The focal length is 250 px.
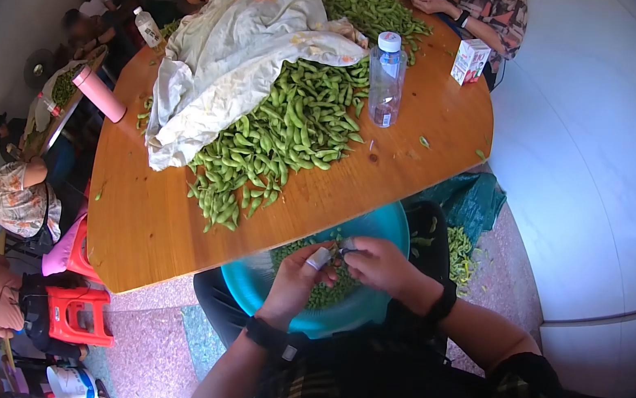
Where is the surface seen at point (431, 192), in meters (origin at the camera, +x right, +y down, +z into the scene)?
(0.556, -0.027, 1.142)

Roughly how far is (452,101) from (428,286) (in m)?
0.398

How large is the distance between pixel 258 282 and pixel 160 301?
0.983 meters

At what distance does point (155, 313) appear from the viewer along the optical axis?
3.597 feet

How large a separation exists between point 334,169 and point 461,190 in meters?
0.936

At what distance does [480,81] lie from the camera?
1.601 ft

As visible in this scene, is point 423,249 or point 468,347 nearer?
point 468,347

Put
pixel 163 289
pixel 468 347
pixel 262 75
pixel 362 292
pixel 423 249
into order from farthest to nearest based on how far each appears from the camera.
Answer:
pixel 163 289, pixel 362 292, pixel 423 249, pixel 262 75, pixel 468 347

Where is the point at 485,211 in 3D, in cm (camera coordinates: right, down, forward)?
(85.2, 7.0, 106.9)

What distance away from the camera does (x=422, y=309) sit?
0.301 meters

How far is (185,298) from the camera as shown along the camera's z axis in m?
1.109

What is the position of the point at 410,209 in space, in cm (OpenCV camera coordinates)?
(21.5, 2.6, 55.5)

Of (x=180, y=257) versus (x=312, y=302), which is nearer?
(x=180, y=257)

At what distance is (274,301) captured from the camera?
34.1 centimetres

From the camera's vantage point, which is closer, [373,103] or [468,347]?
[468,347]

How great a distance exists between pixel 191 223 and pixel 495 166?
1534 millimetres

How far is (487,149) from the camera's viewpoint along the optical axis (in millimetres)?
407

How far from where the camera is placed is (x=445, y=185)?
1134 millimetres

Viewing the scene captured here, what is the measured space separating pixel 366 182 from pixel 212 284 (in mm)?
407

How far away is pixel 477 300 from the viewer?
1005mm

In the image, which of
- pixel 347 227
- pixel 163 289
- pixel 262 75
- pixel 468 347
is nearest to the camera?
pixel 468 347

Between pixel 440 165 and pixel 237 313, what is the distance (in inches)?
19.61

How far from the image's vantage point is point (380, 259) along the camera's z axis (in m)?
0.332
